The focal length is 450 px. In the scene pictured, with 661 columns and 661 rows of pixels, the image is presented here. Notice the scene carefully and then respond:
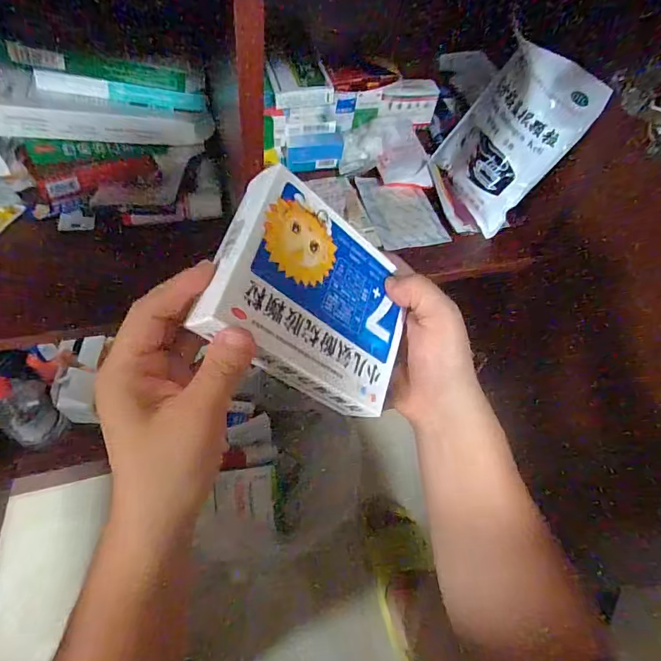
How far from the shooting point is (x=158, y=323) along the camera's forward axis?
22.1cm

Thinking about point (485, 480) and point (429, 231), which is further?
point (429, 231)

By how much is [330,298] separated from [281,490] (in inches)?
20.42

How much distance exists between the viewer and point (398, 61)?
65.2 cm

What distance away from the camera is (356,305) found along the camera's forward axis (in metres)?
0.276

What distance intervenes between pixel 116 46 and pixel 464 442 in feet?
1.816

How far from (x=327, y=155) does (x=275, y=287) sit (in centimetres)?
47.2

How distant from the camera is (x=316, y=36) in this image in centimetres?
58.4

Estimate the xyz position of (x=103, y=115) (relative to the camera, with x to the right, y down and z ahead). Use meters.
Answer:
(-0.257, -0.243, 0.508)

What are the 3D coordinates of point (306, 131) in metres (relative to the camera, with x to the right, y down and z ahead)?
(-0.032, -0.269, 0.606)

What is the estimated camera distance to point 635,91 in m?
0.464

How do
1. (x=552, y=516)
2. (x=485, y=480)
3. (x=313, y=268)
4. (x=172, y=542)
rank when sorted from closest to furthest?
1. (x=172, y=542)
2. (x=313, y=268)
3. (x=485, y=480)
4. (x=552, y=516)

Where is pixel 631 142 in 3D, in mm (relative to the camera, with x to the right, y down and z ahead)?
(317, -198, 474)

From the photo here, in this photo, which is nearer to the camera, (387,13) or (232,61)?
(232,61)

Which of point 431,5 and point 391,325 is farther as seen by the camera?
point 431,5

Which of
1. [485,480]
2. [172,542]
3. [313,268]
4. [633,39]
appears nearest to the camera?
[172,542]

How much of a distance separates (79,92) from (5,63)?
0.069 m

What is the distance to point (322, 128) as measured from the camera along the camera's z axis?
1.998 feet

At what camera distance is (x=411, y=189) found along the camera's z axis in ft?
2.145

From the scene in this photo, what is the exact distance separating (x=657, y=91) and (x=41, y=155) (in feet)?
2.172

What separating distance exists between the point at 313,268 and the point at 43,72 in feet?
1.457

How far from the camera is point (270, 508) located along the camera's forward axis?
2.268ft

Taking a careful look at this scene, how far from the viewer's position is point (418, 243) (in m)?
0.598
